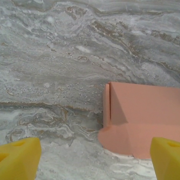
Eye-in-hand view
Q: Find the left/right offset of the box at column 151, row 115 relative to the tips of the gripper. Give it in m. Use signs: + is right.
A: 0.070
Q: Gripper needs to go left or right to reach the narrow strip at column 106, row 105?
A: right
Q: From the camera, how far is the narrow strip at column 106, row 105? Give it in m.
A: 0.229
